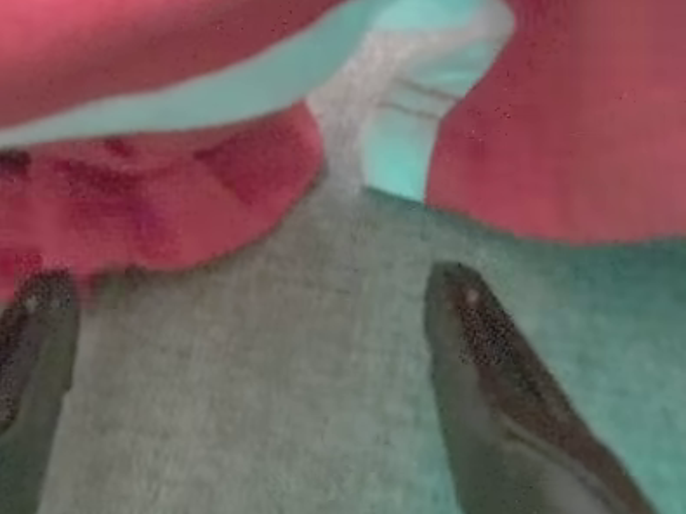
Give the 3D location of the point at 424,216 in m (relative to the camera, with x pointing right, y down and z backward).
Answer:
(0.012, -0.006, -0.132)

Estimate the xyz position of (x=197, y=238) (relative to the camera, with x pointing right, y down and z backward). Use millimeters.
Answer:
(-22, -3, -125)

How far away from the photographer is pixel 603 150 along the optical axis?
0.344ft

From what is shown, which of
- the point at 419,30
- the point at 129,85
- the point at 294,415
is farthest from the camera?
the point at 419,30

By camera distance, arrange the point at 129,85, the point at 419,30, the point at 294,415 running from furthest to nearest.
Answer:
the point at 419,30 > the point at 294,415 > the point at 129,85

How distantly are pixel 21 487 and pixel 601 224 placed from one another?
76 millimetres

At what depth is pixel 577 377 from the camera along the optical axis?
11.5cm

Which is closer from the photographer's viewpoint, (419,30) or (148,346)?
(148,346)

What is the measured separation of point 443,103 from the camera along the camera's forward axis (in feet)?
0.452

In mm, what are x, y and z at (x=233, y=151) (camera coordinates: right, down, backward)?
(-17, -16, -130)

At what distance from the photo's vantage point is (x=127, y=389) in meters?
0.115

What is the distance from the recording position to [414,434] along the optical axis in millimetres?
111

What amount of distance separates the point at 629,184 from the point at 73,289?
6.8 cm

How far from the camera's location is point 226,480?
0.108 meters

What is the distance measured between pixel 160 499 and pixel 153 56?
5.5cm

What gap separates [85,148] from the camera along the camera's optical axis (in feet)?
0.356

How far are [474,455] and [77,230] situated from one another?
6.6 centimetres

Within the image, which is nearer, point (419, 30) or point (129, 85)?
point (129, 85)

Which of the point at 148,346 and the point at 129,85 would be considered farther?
the point at 148,346

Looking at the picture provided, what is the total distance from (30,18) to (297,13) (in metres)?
0.029

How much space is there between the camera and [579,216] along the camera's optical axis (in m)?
0.115

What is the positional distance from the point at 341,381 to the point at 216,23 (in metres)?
0.051

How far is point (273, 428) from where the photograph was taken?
11.2 cm
